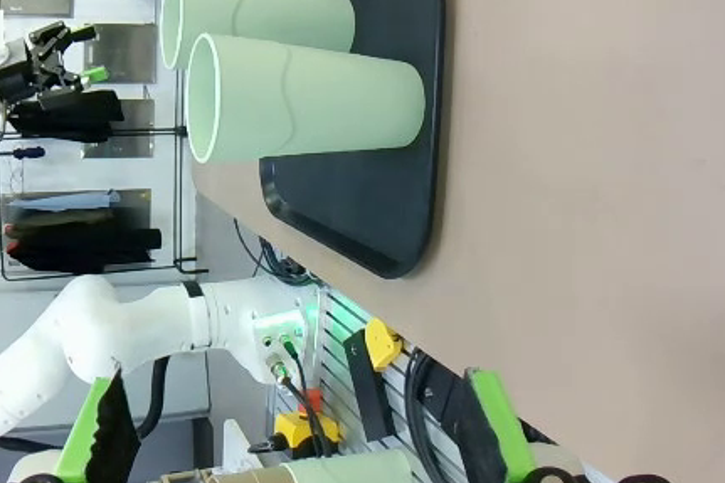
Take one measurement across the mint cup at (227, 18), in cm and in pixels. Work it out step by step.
Real size ~ 17.2 cm
Edges: (160, 18), (354, 18)
Size in pixels = 354 - 160 = 194 px
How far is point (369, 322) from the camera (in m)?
0.78
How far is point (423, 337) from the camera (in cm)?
45.0
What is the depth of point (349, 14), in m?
0.52
